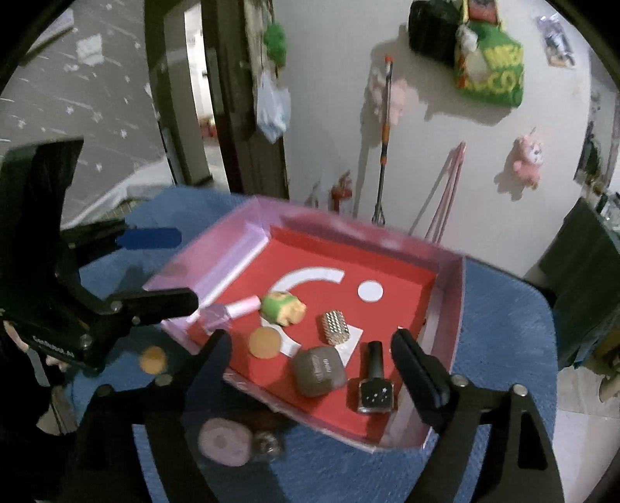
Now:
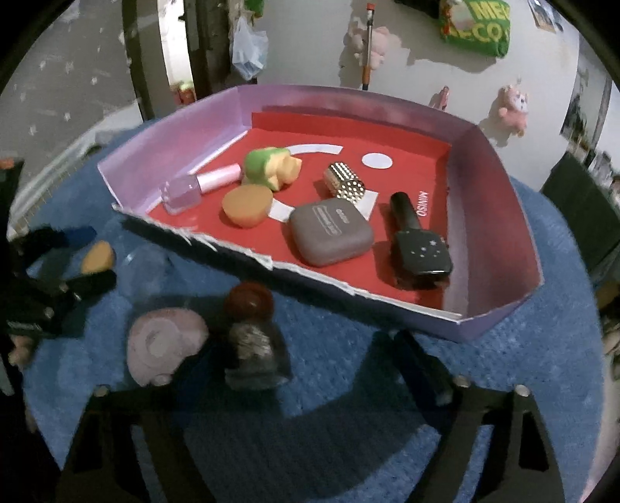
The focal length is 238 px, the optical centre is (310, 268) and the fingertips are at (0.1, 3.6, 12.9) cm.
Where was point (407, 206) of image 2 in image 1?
[376, 354]
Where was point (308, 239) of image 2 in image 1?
[303, 381]
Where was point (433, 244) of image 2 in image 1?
[384, 391]
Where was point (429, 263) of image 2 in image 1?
[377, 405]
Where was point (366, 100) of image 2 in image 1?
[367, 227]
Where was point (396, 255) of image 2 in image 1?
[359, 395]
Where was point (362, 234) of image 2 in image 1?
[338, 379]
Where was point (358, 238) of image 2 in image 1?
[335, 382]
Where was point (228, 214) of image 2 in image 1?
[252, 352]
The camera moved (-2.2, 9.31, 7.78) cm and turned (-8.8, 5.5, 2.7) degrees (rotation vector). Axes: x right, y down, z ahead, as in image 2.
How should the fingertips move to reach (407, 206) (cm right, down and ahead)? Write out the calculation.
Same point in image 1: (376, 354)
Lens distortion: too large to triangulate
Estimated depth ≈ 15.8 cm
Right of the camera ≈ 7.0 cm
Down from the camera ≈ -4.5 cm
From the fingertips = (right, down, depth) - fingertips = (7.0, -4.5, 15.8) - (0.1, 3.6, 12.9) = (6.9, -8.1, 2.9) cm
Would closing now pinch that exact spot? no
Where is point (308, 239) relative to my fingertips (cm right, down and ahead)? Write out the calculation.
Same point in image 1: (303, 381)
Lens distortion: too large to triangulate
Estimated depth ≈ 14.2 cm
Right of the camera = (x - centre x) · depth / focal length = (308 - 310) · 14.2 / 238 = -0.1 cm
Down from the camera = (y - centre y) · depth / focal length = (239 - 268) · 14.2 / 238 = -1.7 cm
From the fingertips = (right, down, depth) - fingertips = (-0.1, -1.7, 14.2) - (0.1, 3.6, 12.9) = (-0.2, -5.3, 1.3) cm
Would closing now pinch that exact spot? no
